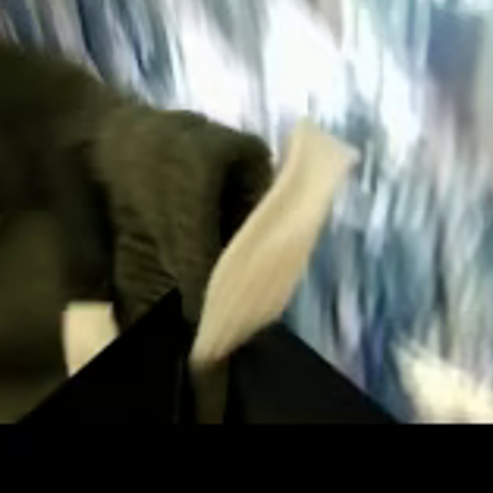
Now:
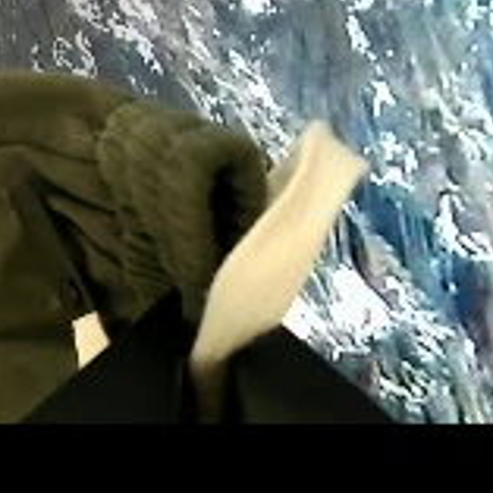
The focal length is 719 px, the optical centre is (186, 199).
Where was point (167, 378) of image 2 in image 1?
on the gripper
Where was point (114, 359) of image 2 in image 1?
on the gripper
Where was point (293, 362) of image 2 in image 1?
on the gripper
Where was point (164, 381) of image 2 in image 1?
on the gripper
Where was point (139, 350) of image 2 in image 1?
on the gripper
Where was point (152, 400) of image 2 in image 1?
on the gripper
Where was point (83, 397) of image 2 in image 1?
on the gripper
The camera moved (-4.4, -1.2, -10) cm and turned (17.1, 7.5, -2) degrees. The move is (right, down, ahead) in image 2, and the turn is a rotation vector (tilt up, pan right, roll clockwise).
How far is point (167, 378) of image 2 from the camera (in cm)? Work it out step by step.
Match in image 1: it moves with the camera, so can't triangulate
Depth by eye ≈ 11.7 cm
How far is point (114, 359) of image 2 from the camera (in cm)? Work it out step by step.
Match in image 1: it moves with the camera, so can't triangulate
Depth by eye ≈ 12.4 cm
